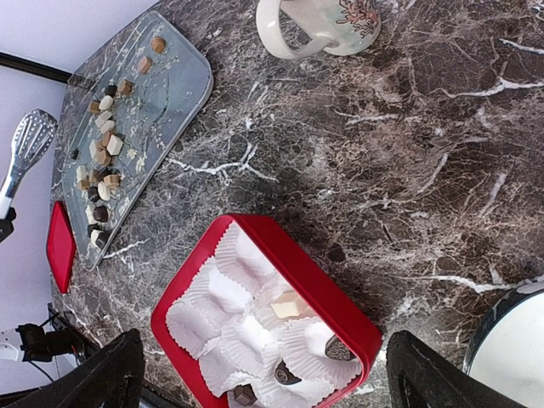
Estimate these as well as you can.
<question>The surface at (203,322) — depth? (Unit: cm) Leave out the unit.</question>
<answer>31.2</answer>
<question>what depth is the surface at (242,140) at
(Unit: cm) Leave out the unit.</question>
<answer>31.8</answer>
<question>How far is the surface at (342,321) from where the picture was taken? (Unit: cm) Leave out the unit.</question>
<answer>19.9</answer>
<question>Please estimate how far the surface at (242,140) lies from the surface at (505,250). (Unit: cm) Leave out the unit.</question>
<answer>28.0</answer>
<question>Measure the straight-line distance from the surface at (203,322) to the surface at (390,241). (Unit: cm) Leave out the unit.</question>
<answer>22.1</answer>
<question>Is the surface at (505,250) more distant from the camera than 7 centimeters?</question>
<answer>Yep.</answer>
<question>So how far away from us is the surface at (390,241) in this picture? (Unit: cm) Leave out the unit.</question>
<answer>22.7</answer>
